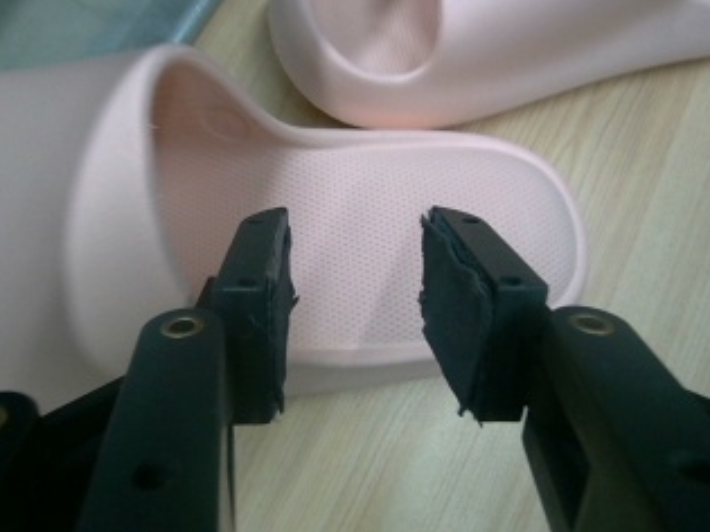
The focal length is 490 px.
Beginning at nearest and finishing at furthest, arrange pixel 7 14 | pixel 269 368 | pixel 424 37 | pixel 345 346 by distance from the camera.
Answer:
pixel 269 368 < pixel 345 346 < pixel 424 37 < pixel 7 14

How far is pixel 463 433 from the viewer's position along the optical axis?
18.2cm

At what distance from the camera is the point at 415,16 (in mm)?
193

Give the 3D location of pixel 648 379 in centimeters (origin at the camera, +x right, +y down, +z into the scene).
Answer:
(3.9, 1.5, 6.7)

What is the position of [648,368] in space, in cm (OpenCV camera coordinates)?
(4.0, 1.4, 6.8)

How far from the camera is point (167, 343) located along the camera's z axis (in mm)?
71

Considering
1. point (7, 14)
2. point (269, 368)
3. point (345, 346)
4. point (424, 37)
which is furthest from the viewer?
point (7, 14)

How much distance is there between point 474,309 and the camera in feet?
0.28

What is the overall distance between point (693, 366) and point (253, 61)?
0.22 m

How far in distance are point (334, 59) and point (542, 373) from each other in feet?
0.45

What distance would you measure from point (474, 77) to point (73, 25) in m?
0.17

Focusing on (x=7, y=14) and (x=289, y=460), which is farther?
(x=7, y=14)

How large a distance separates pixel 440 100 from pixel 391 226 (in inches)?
2.26

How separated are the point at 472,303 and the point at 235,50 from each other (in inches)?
7.01

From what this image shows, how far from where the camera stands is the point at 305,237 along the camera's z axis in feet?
0.54

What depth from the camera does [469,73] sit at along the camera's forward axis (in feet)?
0.59

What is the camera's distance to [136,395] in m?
0.06

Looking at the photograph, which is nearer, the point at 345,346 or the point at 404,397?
the point at 345,346

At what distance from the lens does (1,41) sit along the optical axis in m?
0.20

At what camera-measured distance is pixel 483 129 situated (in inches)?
8.30

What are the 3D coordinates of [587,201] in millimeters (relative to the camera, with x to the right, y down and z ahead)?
(96, -27, 208)

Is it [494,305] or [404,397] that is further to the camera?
[404,397]

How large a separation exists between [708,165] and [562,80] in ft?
0.25
